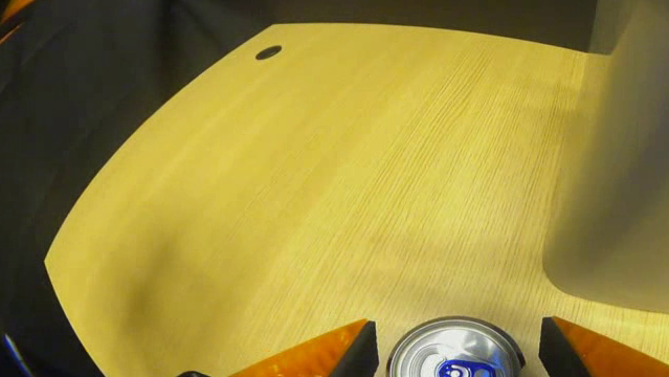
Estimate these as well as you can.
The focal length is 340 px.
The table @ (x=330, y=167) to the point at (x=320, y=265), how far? 4.5 inches
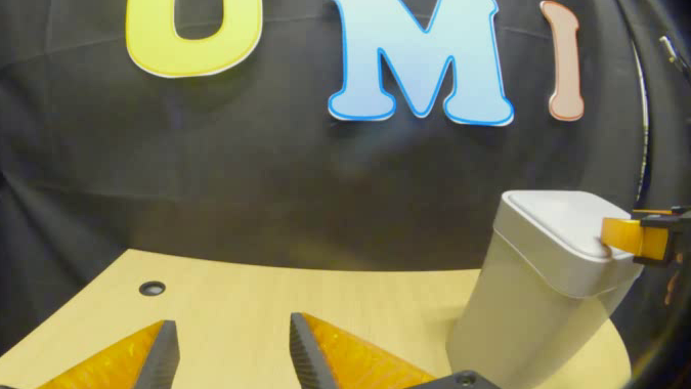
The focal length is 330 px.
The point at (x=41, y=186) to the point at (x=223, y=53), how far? 25.3 inches
